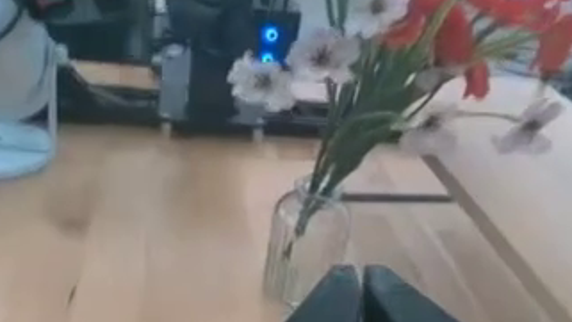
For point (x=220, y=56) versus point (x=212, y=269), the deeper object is point (x=220, y=56).
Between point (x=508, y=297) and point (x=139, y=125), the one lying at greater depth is point (x=139, y=125).
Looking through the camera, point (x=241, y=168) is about 61.8 centimetres away.
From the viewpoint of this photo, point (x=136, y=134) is 64.7 centimetres away.
